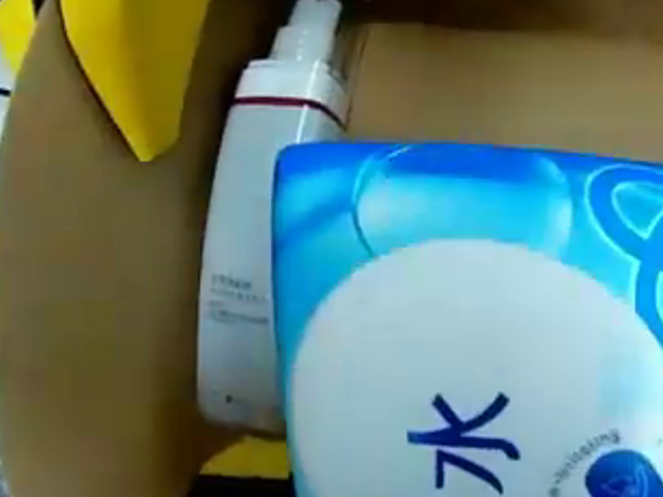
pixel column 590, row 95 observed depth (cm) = 10.4
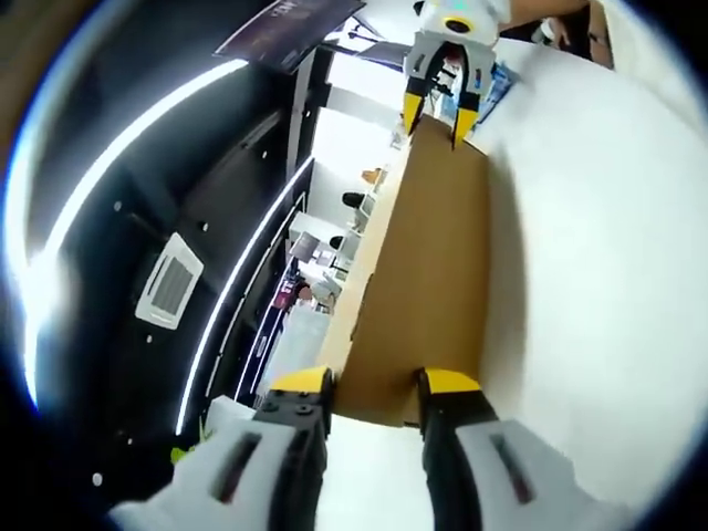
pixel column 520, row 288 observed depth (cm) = 13.6
